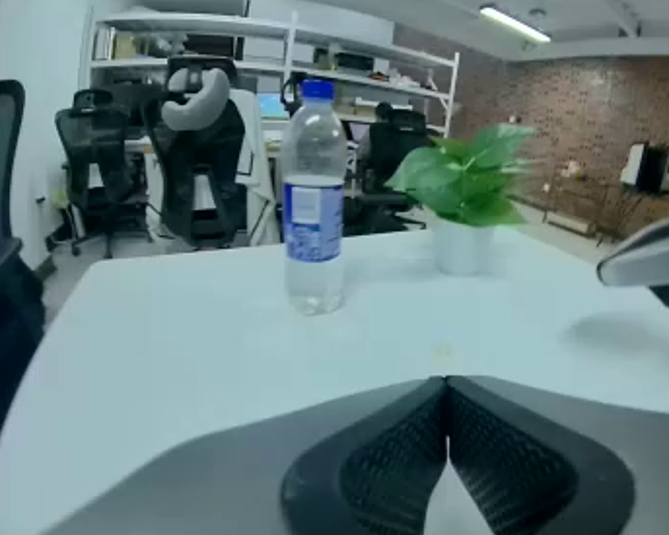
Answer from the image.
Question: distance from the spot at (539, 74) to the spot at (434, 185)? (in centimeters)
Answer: 511.3

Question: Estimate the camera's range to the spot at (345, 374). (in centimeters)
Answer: 25.4

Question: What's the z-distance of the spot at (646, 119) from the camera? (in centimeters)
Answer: 199.2

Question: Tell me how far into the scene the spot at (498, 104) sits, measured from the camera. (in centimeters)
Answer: 393.0

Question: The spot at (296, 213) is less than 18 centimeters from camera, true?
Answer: No.

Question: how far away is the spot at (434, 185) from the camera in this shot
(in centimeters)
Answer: 27.9

